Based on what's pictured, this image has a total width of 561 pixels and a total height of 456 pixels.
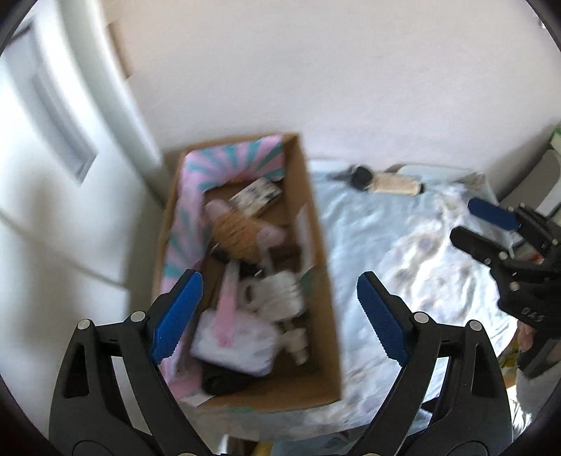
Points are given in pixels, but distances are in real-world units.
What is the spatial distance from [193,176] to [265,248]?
16.4 cm

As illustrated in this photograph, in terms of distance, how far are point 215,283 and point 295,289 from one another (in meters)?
0.120

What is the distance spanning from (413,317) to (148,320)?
10.8 centimetres

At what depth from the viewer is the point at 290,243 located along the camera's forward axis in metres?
0.300

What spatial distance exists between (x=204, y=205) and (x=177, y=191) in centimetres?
7.9

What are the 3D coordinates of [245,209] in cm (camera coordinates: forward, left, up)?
(34.3, 5.2, 3.0)

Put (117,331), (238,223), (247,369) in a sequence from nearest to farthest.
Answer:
(117,331)
(247,369)
(238,223)

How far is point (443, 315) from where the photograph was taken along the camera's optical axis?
0.289m

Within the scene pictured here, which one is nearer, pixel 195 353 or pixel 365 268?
pixel 195 353

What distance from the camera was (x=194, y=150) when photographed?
29.3cm

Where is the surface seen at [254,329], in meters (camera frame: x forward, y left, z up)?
(0.232, 0.028, -0.119)

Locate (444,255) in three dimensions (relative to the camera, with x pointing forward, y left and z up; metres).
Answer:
(0.338, -0.339, -0.055)

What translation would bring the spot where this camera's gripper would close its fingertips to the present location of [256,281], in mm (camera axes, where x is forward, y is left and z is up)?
(154, 29, -37)

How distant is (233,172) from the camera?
13.60 inches

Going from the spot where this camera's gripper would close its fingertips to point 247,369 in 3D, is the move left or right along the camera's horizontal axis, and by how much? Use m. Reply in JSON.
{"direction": "left", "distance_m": 0.036}

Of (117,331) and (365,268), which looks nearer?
(117,331)

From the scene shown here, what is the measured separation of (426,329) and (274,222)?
0.301 metres

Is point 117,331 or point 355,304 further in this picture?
point 355,304

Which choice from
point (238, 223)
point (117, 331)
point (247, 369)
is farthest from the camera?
point (238, 223)

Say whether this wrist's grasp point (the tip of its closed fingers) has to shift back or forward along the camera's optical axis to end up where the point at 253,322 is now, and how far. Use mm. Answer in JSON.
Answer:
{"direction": "forward", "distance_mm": 106}

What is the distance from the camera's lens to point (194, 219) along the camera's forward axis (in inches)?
12.25

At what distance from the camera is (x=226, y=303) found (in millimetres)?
242

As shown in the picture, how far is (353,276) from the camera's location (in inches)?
13.27

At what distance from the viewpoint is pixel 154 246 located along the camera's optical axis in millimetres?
318

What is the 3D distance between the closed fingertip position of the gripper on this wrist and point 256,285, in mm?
159

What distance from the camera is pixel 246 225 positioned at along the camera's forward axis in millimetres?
283

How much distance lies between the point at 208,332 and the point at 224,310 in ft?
0.111
